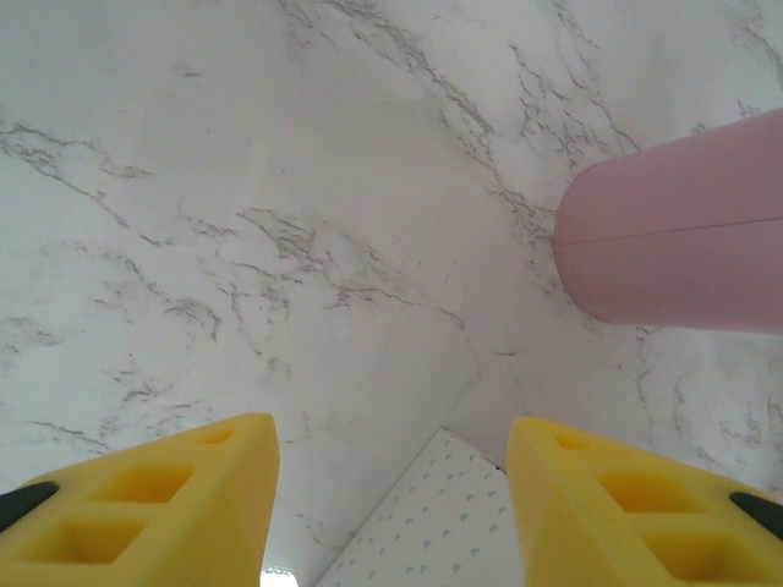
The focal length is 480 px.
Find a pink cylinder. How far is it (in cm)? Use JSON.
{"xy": [669, 229], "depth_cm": 21.8}
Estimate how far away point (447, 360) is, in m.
0.265
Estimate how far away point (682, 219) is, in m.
0.212
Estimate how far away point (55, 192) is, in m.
0.199
